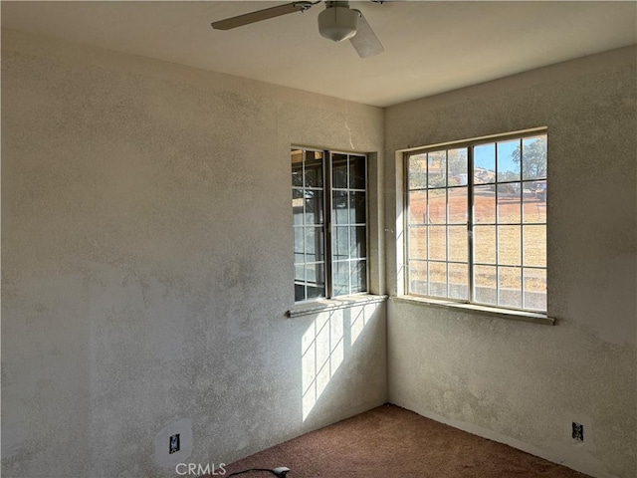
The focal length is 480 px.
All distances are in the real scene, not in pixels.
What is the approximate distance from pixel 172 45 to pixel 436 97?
2054 millimetres

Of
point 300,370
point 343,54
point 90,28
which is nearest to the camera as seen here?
point 90,28

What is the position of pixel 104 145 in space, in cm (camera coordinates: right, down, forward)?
(-119, -51, 267)

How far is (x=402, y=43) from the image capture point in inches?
103

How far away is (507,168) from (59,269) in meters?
2.94

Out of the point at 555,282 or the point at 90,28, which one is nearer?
the point at 90,28

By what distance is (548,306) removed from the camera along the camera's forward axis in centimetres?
317

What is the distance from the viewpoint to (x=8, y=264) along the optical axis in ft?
7.79

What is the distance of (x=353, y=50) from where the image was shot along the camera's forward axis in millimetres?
2732

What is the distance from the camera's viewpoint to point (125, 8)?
7.07 feet

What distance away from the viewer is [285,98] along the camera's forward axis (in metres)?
3.46

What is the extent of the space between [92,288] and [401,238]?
248 cm

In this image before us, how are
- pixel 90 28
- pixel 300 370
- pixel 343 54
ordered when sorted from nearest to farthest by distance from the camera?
pixel 90 28, pixel 343 54, pixel 300 370

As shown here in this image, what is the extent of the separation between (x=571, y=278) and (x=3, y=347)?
323 centimetres

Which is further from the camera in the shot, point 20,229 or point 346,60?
point 346,60

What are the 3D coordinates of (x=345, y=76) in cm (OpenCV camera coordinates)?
(18, -109, 323)

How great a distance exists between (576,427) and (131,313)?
2833mm

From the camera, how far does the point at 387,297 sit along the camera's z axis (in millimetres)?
4172

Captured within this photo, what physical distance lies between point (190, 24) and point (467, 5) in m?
1.30

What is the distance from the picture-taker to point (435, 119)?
3.77m

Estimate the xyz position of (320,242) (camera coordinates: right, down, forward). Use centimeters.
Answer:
(2, 3, 385)

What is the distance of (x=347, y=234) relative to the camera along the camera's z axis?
4055 millimetres

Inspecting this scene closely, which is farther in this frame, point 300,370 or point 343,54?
point 300,370
